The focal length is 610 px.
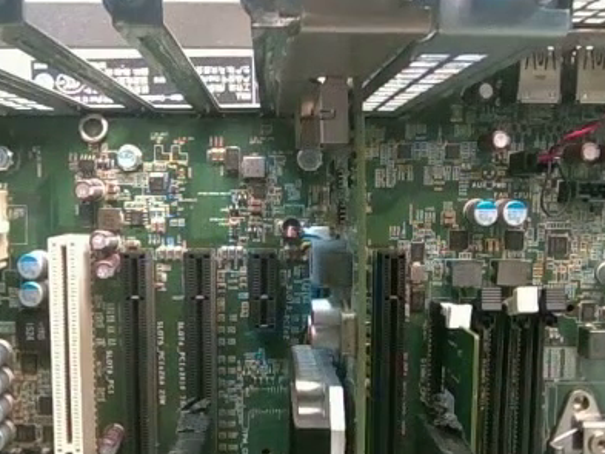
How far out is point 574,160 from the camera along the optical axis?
19.7cm

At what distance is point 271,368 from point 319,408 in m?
0.07

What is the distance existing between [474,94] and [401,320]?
0.08 meters

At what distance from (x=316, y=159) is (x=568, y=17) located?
0.11 meters

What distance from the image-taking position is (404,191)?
0.20 meters

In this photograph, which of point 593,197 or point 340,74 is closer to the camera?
point 340,74

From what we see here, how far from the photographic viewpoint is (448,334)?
19.2 cm

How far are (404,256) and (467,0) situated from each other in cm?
11.6

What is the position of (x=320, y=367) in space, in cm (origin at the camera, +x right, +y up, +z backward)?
(0.5, -3.5, -15.0)

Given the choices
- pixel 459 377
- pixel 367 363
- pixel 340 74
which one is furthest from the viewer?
pixel 367 363

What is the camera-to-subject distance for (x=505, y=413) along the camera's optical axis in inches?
7.99

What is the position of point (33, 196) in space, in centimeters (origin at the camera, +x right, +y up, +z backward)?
(-8.8, 1.0, -19.4)

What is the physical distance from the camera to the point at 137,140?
0.642 ft

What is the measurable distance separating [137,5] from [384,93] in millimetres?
75

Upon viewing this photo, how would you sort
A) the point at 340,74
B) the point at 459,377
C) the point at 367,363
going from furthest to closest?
1. the point at 367,363
2. the point at 459,377
3. the point at 340,74

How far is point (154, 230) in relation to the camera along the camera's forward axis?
0.647ft

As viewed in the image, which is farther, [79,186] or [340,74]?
[79,186]

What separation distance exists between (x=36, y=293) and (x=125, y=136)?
0.189 ft

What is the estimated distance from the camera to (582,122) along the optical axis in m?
0.20

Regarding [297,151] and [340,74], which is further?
[297,151]

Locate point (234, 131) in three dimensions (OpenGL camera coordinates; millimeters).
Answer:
(-22, 31, -197)

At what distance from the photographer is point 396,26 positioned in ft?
0.30

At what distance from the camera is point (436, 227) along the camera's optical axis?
7.96 inches
